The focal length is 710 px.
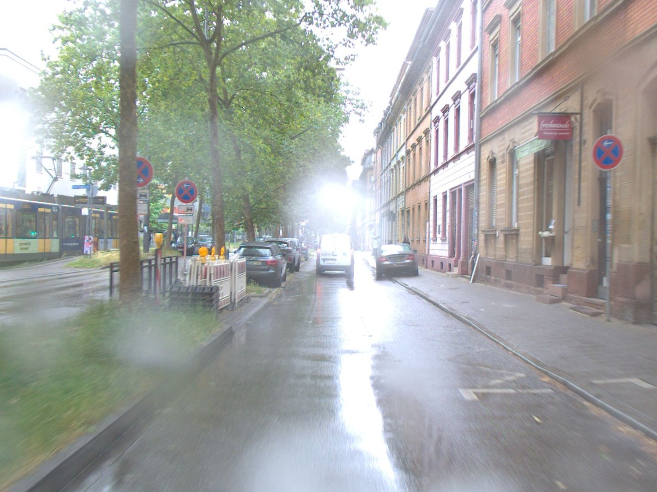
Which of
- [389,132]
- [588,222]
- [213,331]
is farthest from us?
[389,132]

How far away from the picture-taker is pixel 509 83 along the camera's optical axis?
20.6 meters

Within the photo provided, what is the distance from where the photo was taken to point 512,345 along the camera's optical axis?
1049cm

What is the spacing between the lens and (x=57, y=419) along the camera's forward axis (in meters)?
5.12

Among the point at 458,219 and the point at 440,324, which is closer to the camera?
the point at 440,324

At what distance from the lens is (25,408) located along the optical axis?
18.1 ft

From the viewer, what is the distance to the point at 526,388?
24.9ft

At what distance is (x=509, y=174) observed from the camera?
20497mm

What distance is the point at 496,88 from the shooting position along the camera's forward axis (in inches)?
904

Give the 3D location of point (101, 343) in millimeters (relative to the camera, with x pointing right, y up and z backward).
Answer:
(-2458, -1007, -7671)

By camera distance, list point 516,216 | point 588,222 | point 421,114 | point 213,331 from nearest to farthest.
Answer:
point 213,331 → point 588,222 → point 516,216 → point 421,114

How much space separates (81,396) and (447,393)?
3.59 m

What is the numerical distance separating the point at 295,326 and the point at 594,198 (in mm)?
6384

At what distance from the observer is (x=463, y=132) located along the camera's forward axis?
27.7 metres

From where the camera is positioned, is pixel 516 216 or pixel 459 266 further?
pixel 459 266

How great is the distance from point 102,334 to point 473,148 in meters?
19.1

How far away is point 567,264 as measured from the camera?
16.0 meters

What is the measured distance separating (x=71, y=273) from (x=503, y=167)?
674 inches

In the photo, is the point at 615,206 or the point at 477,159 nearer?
the point at 615,206

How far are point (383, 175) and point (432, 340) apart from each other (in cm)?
6000

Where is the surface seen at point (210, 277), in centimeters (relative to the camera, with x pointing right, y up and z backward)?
(-244, -62, -1462)

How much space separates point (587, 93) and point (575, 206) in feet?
7.44

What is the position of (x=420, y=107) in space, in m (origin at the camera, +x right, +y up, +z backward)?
(5.43, 7.84, -41.54)
